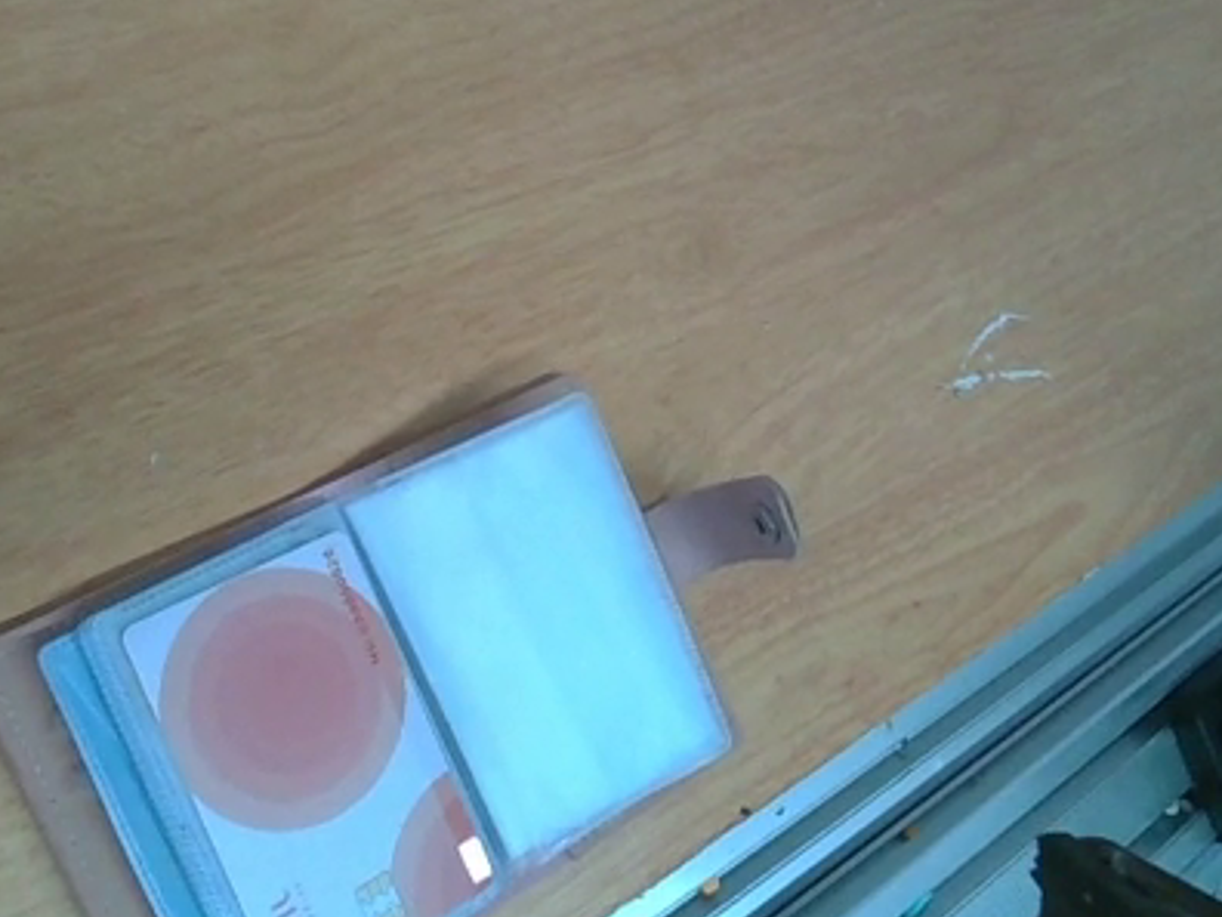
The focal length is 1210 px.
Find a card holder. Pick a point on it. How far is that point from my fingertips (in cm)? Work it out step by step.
Where the fingertips would meet: at (449, 901), depth ≈ 9.5 cm
Card holder: at (297, 745), depth ≈ 25.0 cm
Ahead = object depth - fingertip depth = 25.0 - 9.5 = 15.5 cm
Right of the fingertips ≈ -3.0 cm
Down from the fingertips ≈ 2.2 cm
Distance = √(ahead² + right² + down²) = √(15.5² + (-3.0)² + 2.2²) = 15.9 cm
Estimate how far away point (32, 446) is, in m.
0.249
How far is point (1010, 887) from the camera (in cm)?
34.7
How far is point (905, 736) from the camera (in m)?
0.345
